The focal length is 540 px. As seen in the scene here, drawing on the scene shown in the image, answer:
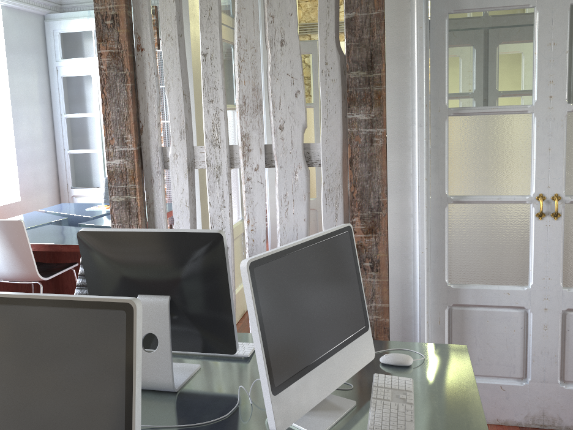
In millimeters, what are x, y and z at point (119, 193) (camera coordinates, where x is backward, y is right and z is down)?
(-2871, -889, -116)

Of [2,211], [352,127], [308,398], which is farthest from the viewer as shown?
[2,211]

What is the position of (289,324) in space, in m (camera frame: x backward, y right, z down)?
(-1.37, 0.01, 0.27)

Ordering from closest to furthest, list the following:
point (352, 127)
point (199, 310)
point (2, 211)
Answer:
point (199, 310) → point (352, 127) → point (2, 211)

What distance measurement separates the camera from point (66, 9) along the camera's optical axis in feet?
21.0

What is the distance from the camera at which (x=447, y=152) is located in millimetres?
2533

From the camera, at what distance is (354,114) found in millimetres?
2530

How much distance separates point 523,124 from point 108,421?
2.14 m

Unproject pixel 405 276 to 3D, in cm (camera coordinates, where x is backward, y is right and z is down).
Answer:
(-263, 57, 29)

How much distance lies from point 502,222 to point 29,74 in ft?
18.0

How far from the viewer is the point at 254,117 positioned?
2.68 metres

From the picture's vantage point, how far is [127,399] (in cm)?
104

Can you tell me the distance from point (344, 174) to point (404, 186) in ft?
0.96

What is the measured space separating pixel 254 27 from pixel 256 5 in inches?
4.0

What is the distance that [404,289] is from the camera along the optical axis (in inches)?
104

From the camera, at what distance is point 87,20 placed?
6.11 metres

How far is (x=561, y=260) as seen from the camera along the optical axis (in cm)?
251

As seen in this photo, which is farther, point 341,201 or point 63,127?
point 63,127

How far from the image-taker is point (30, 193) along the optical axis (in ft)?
20.1

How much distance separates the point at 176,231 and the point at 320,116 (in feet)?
11.5

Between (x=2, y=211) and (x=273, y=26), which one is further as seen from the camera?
(x=2, y=211)

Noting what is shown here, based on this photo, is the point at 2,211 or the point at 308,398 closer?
the point at 308,398

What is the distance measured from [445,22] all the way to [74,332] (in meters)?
2.07
